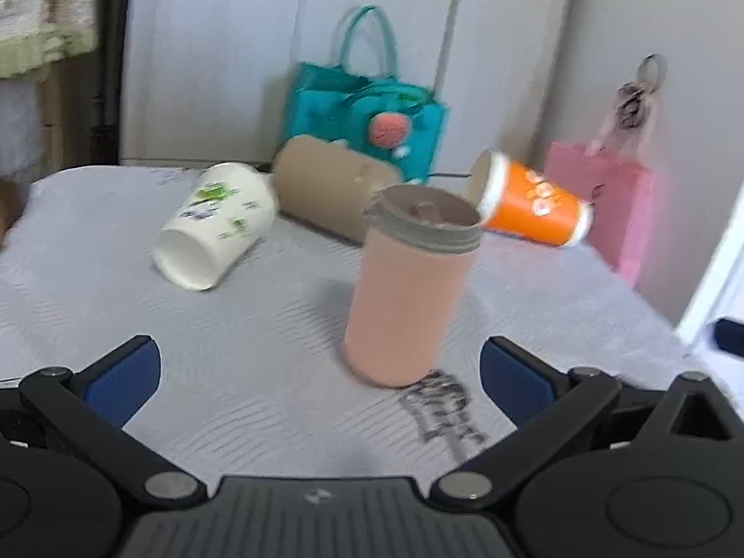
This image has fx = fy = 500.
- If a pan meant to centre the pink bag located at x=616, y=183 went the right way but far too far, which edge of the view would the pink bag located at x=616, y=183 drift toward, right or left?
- Left.
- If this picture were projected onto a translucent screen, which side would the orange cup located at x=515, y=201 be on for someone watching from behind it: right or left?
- Left.
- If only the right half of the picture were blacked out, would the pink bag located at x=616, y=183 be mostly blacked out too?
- Yes.
